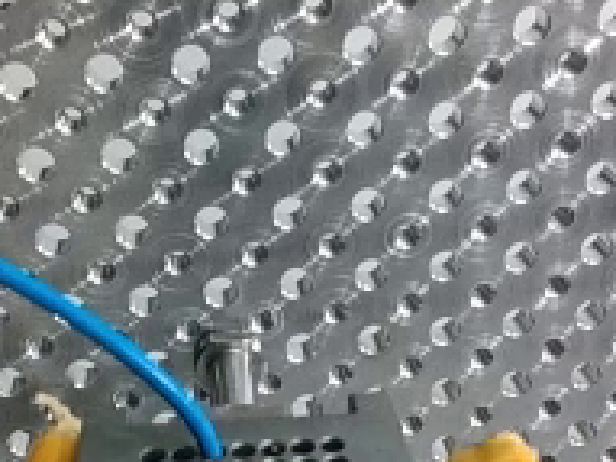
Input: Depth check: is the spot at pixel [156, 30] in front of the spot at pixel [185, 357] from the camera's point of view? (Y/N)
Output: Y
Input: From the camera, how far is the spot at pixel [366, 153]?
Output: approx. 25.2 centimetres
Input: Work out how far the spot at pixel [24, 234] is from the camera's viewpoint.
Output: approx. 24.5 centimetres
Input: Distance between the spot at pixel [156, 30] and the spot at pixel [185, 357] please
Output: approx. 8.9 centimetres
